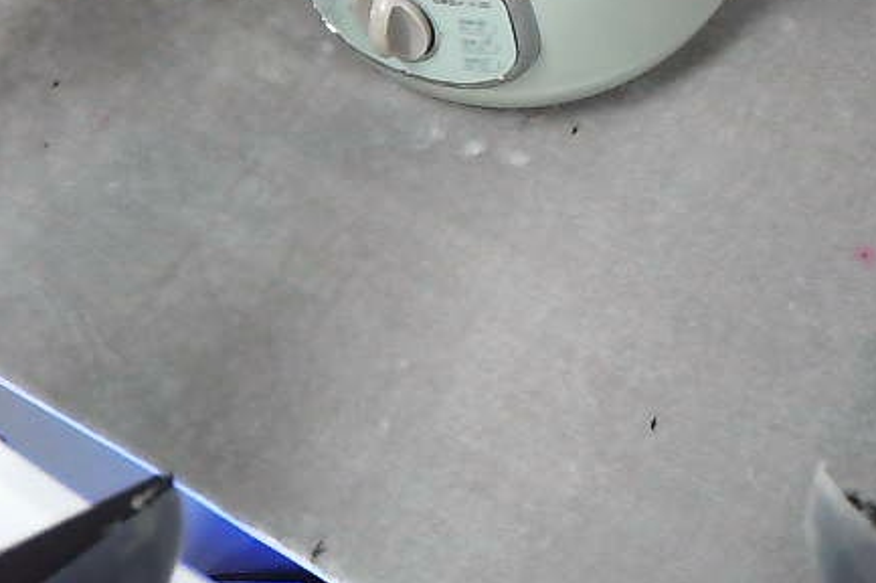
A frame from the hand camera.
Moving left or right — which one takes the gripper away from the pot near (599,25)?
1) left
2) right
1
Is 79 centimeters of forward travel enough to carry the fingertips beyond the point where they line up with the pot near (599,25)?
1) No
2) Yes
2
